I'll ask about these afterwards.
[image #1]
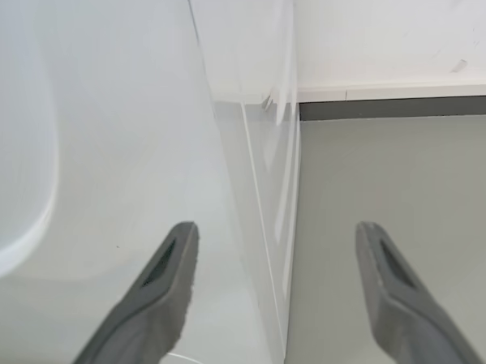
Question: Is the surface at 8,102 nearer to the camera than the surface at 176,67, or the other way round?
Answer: surface at 176,67

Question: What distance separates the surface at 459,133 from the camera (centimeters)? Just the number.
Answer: 75.7

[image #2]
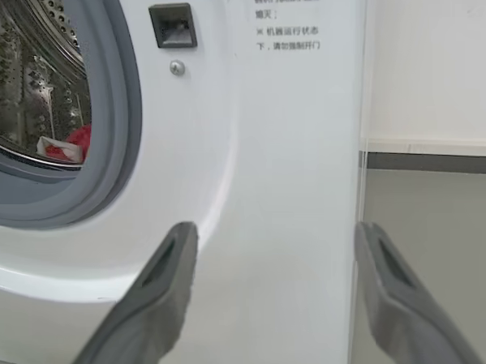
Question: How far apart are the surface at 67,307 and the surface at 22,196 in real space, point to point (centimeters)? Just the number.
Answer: 12.1

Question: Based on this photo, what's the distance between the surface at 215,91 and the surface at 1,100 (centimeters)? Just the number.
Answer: 52.9

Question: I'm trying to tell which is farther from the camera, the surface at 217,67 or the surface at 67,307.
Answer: surface at 67,307

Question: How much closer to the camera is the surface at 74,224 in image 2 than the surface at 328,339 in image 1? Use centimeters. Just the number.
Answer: 13.6

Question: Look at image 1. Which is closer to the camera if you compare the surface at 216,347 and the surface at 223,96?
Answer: surface at 223,96

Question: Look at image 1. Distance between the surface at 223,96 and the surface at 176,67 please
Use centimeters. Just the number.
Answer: 3.5

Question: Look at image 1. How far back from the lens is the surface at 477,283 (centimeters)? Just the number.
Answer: 51.5

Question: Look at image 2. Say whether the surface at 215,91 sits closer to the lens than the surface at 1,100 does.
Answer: Yes.

